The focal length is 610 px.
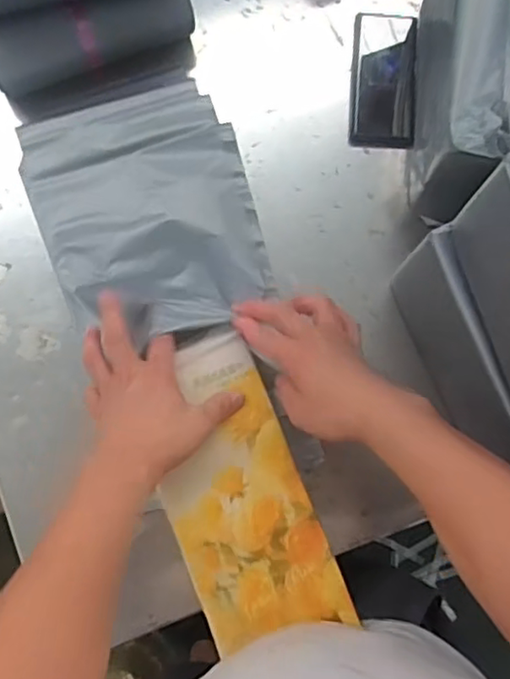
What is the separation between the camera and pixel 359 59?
0.780 metres

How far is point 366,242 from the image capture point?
28.56 inches

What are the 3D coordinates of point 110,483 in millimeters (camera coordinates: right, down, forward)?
(-113, 113, 467)

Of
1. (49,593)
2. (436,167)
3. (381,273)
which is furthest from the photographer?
(381,273)

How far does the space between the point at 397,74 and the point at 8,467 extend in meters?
0.661

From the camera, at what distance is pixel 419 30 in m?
0.780

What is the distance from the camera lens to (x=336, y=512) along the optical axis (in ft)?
2.200

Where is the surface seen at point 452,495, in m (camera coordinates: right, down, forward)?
(0.149, 0.119, 0.461)

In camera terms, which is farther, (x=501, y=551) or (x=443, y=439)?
(x=443, y=439)

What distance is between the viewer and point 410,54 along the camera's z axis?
77.9 centimetres

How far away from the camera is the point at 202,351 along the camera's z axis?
593mm

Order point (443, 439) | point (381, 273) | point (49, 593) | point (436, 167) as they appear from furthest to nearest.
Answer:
point (381, 273) > point (436, 167) > point (443, 439) > point (49, 593)

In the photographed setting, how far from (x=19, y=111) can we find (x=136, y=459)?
0.477m

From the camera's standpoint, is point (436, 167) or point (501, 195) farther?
point (436, 167)

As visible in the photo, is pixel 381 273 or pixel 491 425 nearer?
pixel 491 425

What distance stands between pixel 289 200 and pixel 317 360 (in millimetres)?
270

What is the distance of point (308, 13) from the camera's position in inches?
31.14

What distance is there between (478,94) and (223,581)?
20.86 inches

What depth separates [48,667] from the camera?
37.2 centimetres

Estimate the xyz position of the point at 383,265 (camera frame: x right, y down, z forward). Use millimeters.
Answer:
(151, -86, 723)

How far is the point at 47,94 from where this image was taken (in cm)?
73.7

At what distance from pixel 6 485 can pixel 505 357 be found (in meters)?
0.525

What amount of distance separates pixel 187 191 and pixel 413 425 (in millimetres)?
382
